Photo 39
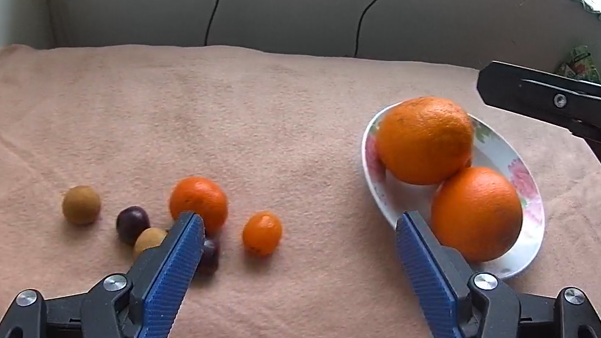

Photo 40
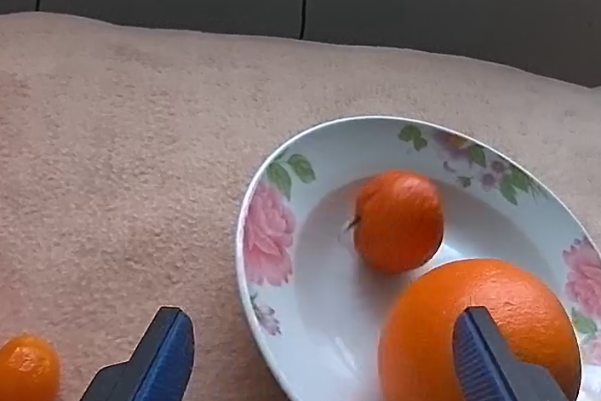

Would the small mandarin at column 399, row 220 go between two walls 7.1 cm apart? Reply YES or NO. YES
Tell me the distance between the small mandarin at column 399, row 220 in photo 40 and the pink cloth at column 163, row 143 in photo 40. The distance is about 11.3 cm.
